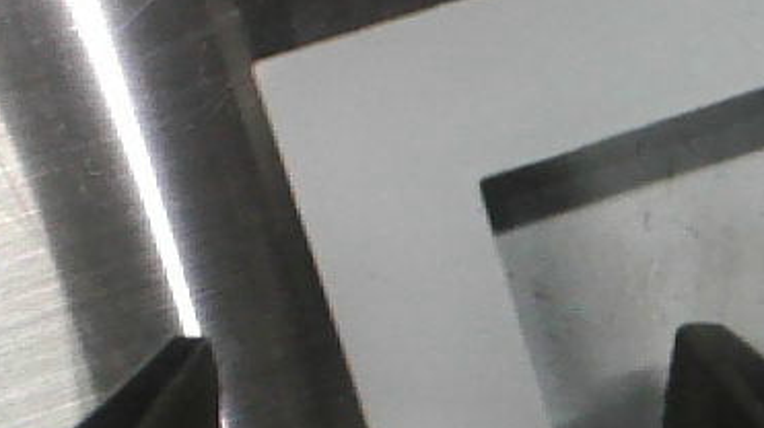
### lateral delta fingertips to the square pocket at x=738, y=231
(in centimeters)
right: 3.9 centimetres

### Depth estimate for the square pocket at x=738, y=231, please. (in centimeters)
13.7 centimetres

